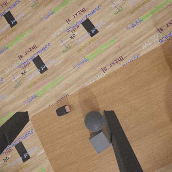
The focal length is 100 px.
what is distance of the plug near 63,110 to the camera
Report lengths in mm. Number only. 230
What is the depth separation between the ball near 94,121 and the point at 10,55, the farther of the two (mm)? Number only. 76
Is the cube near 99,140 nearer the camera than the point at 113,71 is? yes
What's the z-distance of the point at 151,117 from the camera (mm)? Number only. 228
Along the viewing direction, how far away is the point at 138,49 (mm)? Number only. 241
